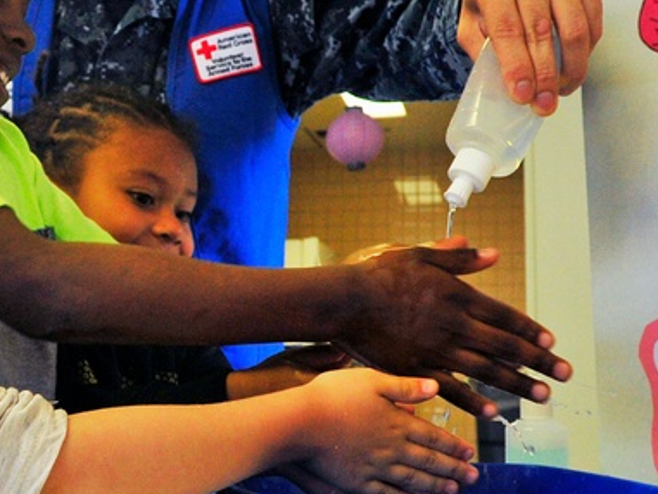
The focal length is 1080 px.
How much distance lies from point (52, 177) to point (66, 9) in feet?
0.99

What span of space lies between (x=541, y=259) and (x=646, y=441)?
2355 millimetres

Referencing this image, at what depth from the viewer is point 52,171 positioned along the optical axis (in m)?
1.15

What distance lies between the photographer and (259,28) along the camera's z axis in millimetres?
1336

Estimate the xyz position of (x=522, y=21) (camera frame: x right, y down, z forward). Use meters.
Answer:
(0.15, -0.17, 0.87)

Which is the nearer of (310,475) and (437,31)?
(310,475)

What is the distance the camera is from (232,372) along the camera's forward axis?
1.06 metres

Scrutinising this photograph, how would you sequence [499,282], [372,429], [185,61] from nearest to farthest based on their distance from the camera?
[372,429]
[185,61]
[499,282]

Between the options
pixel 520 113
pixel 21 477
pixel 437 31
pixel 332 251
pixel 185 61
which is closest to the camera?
pixel 21 477

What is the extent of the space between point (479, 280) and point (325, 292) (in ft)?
12.0

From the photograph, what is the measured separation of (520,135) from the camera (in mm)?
879

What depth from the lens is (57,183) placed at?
45.5 inches

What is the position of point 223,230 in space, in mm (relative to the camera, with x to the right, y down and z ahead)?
(-132, -20, 1334)

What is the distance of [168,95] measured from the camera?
1318 millimetres

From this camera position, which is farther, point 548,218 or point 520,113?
point 548,218

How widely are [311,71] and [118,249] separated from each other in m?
0.66

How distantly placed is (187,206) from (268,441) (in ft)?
2.06

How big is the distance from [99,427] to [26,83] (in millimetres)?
845

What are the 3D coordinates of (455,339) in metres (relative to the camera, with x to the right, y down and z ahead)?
(0.08, 0.06, 0.71)

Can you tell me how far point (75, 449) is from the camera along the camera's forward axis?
57cm

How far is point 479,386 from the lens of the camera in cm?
107

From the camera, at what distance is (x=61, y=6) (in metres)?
1.35

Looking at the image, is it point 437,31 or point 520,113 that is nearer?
point 520,113
